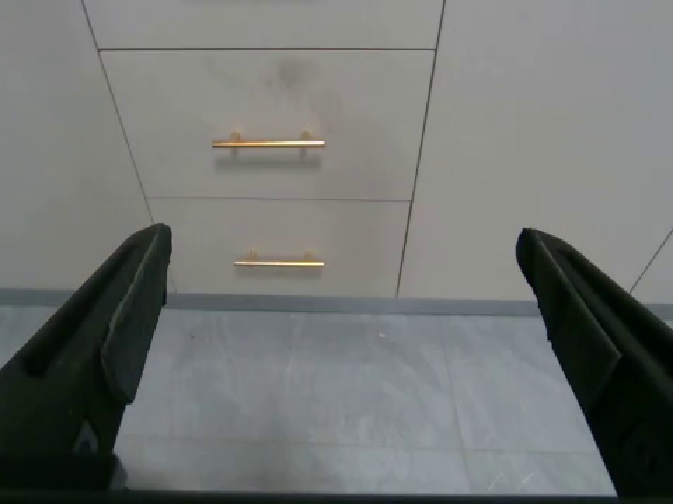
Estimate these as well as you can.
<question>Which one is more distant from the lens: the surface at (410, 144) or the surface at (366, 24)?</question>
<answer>The surface at (410, 144)</answer>
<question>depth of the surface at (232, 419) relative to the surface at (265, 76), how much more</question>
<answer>23.0 centimeters</answer>
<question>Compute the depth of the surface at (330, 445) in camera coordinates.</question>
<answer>76.7 centimeters</answer>
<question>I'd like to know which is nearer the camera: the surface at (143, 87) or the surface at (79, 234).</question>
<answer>The surface at (143, 87)</answer>
